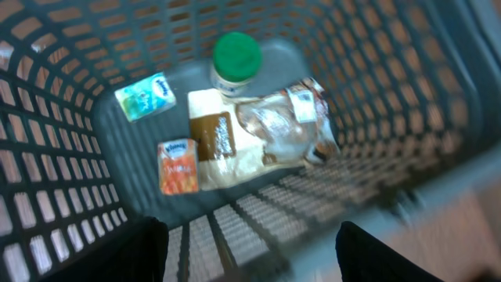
which direction should the robot hand go, and how much, to face the green cap straight on
(Unit: cm) Count right and up as positive.
(-1.9, 3.0)
which direction should the robot hand go, and how much, to face the basket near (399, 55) straight on
(Unit: cm) Positive means right and up.
(17.1, 3.4)
how far is the green packet away from the gripper tips
(Unit: cm)
32.7
How much reach is still needed along the approach axis to get level with the green cap in cm?
29.0
From this vantage point, how far off is the basket in cm?
29.0
